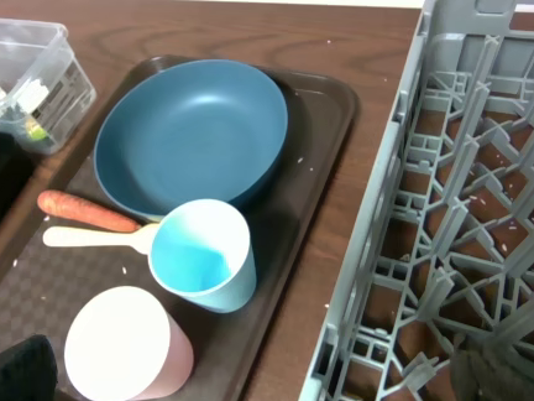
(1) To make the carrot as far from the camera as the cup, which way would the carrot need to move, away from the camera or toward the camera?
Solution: toward the camera
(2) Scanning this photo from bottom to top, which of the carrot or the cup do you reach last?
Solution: the carrot
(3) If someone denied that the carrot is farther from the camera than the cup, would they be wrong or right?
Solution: wrong
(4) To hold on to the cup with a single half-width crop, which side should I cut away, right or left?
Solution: right
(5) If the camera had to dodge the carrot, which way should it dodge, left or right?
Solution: right
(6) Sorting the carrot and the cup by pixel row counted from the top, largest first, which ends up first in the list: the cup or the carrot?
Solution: the cup
